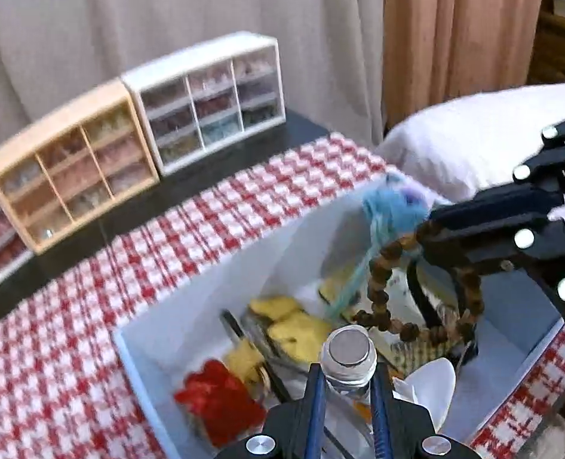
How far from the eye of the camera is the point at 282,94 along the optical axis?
18.39 inches

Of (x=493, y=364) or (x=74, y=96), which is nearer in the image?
(x=493, y=364)

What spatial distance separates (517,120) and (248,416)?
61.1 cm

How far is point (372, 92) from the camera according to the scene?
1.126m

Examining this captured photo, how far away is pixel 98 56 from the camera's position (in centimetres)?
74.7

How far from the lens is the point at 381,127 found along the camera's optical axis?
1213 millimetres

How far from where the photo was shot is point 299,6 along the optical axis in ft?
3.036

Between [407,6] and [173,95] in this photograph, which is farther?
[407,6]

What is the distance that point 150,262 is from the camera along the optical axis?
0.325 m

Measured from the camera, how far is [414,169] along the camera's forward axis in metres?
0.512

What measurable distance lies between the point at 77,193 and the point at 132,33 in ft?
1.942

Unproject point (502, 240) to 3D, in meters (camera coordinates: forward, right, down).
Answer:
(0.117, 0.080, 0.002)

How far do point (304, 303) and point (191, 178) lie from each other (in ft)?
0.753

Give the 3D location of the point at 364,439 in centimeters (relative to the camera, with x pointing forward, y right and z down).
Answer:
(18.3, 4.5, 12.1)

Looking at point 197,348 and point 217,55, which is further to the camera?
point 217,55

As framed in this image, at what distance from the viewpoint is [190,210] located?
372 millimetres

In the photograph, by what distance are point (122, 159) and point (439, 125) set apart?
1.453ft

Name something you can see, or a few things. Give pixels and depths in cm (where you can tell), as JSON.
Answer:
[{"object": "round metal cap", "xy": [349, 356]}, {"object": "blue tassel", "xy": [388, 210], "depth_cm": 21.7}, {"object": "red-and-white checked cloth", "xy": [48, 401], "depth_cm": 23.2}, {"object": "white box", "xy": [143, 365]}]
